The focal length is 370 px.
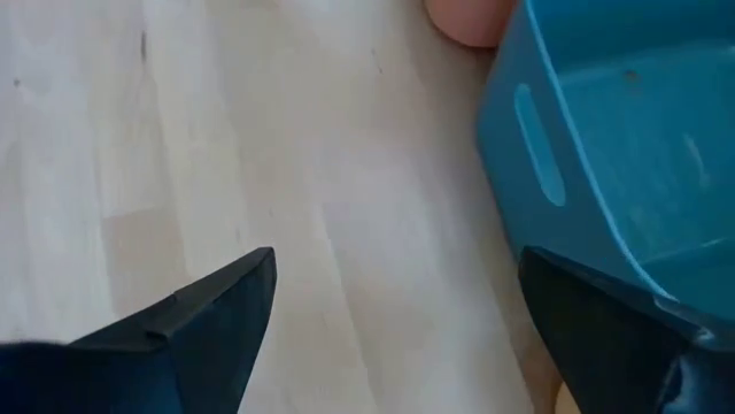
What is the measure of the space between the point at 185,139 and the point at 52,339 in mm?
147

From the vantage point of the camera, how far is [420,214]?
254 millimetres

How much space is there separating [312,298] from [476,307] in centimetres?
10.5

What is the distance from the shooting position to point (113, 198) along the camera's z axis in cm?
24.7

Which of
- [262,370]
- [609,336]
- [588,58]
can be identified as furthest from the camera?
[588,58]

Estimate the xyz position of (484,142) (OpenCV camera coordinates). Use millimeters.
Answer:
(79, -44, 253)

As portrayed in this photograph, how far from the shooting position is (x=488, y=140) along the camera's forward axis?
24.6 centimetres

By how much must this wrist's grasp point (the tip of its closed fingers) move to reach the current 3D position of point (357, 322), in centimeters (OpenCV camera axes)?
(-1.6, 5.4, 12.7)

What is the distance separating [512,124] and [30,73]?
0.33 m

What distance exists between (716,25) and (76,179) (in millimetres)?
459

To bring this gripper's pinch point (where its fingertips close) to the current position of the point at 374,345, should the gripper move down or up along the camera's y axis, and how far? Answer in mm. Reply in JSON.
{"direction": "down", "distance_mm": 68}

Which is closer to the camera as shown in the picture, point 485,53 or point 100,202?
point 100,202

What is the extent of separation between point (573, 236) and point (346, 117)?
167 mm

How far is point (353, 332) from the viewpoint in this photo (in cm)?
23.4

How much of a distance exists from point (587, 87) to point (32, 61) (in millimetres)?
409

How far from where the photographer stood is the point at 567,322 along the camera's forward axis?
88 millimetres

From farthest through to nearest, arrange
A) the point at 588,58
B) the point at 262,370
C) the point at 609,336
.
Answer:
the point at 588,58, the point at 262,370, the point at 609,336

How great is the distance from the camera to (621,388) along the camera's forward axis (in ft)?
0.24

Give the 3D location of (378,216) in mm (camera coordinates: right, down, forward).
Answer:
(8, 7, 252)

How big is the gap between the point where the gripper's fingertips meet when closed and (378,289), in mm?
137

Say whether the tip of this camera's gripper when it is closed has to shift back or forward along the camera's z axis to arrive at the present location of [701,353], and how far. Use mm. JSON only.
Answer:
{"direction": "back", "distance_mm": 52}

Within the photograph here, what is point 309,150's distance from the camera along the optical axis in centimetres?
26.2

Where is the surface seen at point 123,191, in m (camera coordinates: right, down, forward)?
(-0.162, -0.010, 0.249)

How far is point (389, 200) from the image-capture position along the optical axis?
255 mm

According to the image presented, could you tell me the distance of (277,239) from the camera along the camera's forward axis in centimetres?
24.6

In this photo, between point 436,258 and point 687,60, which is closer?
point 436,258

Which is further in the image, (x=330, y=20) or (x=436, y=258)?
(x=330, y=20)
